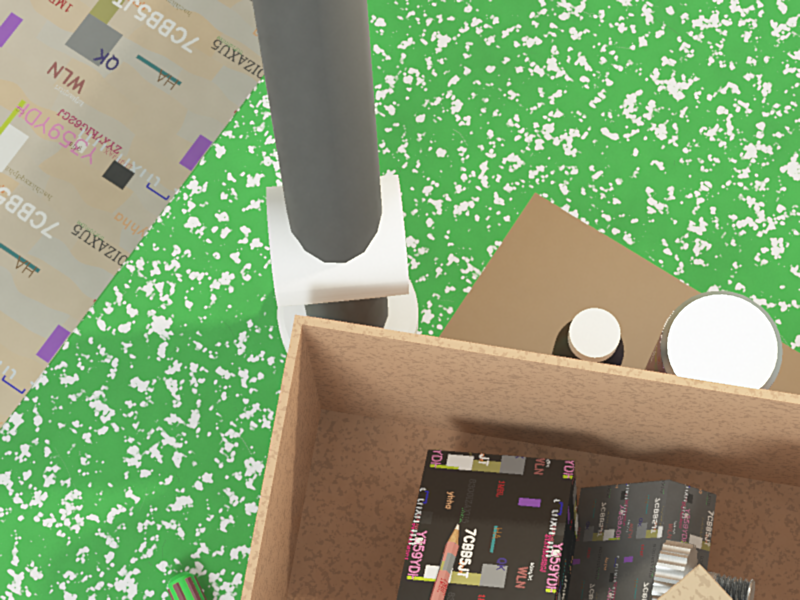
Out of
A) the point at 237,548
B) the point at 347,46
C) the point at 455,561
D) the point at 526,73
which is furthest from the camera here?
the point at 526,73

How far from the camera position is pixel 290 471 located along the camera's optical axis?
116.1cm

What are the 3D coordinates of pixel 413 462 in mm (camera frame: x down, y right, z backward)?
(106, 9, -1292)

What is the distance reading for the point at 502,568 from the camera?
1162 mm

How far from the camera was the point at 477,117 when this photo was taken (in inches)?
53.57

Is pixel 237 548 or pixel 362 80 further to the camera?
pixel 237 548

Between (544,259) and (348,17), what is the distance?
17.77 inches

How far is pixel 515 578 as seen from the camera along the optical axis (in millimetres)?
1156

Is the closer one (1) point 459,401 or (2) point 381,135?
(1) point 459,401

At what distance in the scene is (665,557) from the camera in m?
1.143

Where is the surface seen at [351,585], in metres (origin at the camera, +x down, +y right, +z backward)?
(0.183, -0.031, -1.271)

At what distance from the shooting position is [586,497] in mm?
1257

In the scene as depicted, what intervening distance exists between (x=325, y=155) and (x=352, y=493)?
34.6 cm

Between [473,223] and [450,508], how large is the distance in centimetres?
23.0

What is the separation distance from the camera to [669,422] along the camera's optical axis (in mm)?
1172

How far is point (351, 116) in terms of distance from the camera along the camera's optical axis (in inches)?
38.58

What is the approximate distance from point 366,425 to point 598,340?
19.6 centimetres

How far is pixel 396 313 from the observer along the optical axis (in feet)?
4.224

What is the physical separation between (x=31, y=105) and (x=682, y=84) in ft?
2.965

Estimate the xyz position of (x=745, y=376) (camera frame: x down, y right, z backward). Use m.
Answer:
(0.046, 0.209, -1.196)

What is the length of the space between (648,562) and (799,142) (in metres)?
0.336

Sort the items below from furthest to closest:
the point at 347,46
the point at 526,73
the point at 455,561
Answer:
the point at 526,73
the point at 455,561
the point at 347,46

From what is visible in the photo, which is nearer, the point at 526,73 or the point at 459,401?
the point at 459,401
